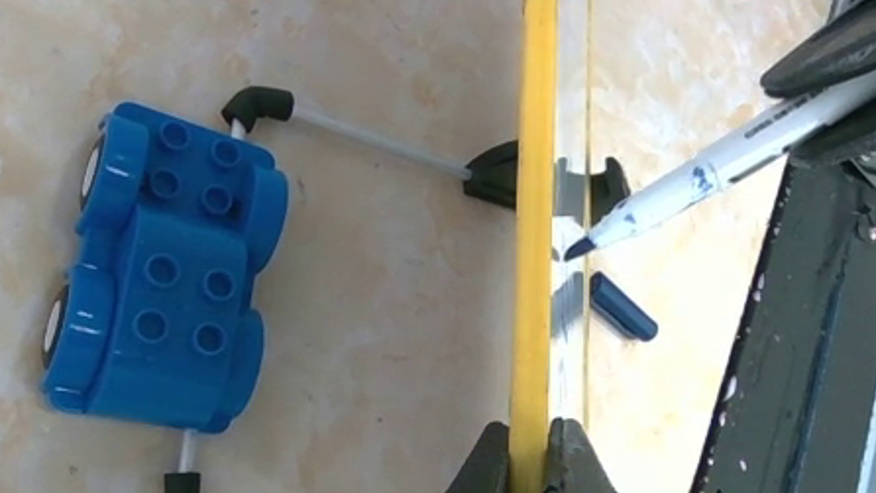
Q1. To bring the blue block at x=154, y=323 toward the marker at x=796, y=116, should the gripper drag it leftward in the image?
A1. no

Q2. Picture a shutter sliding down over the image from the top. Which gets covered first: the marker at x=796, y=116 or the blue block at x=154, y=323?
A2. the marker

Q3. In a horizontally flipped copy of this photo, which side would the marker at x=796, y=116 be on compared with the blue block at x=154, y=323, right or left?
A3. left

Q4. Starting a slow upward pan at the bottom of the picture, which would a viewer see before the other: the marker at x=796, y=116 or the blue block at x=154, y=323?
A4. the blue block

